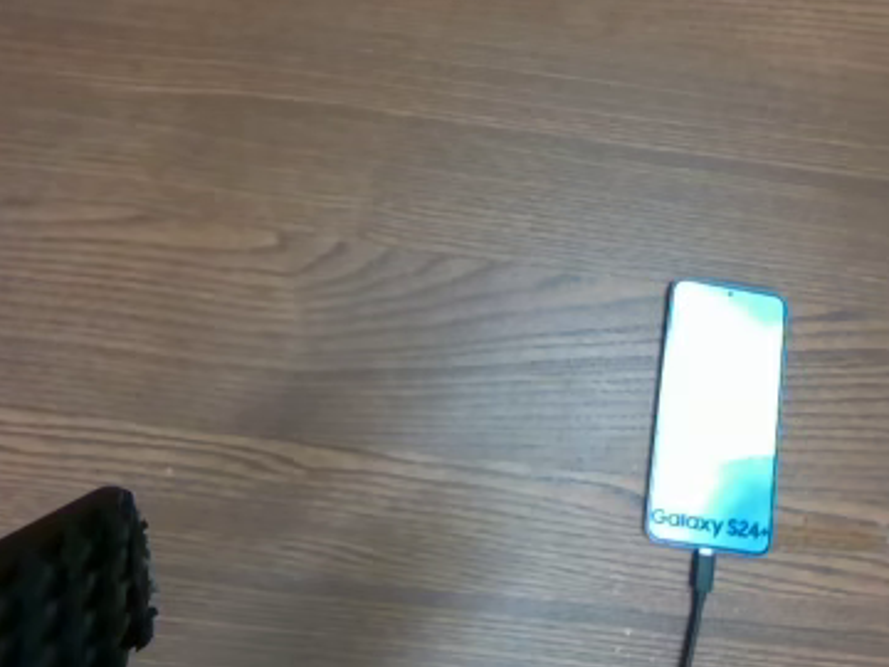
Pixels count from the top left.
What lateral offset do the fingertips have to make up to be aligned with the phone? 11.4 cm to the right.
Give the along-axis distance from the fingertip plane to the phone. 33.6 cm.
